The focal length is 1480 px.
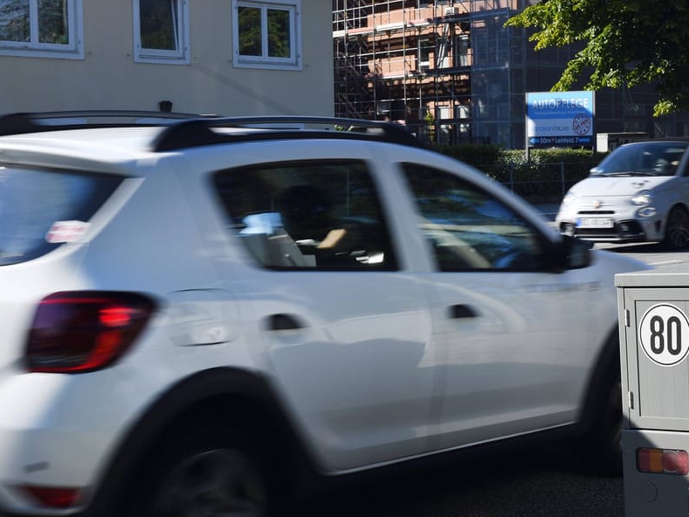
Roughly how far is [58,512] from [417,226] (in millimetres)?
2020

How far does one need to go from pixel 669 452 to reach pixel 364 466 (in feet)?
4.84

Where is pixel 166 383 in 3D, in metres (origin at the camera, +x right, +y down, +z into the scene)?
(-0.59, 0.42, 5.09)

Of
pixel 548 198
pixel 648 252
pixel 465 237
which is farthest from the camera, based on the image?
pixel 548 198

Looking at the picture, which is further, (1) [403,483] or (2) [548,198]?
(2) [548,198]

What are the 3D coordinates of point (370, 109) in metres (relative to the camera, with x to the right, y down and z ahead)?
(1.34, -7.40, 74.31)

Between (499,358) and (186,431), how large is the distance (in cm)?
170

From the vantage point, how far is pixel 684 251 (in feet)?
68.5

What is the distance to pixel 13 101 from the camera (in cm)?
3302

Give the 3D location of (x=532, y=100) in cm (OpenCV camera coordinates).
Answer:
(598, -504, 4705)

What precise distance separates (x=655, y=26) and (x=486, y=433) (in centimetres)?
3255

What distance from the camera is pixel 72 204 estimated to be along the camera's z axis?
528cm

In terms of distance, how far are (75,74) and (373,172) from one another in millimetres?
28945

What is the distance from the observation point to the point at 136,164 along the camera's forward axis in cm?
538

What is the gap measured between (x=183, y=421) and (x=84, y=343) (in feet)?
1.54

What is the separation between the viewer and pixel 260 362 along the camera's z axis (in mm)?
5411

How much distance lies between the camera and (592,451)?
716 cm

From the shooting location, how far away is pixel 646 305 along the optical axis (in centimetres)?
479

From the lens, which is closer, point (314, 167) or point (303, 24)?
point (314, 167)

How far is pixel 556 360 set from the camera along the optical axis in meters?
6.71

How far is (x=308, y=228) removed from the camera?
19.1ft

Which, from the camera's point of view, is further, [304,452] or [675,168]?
[675,168]

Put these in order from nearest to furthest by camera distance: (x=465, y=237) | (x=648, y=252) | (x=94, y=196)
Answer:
(x=94, y=196) < (x=465, y=237) < (x=648, y=252)
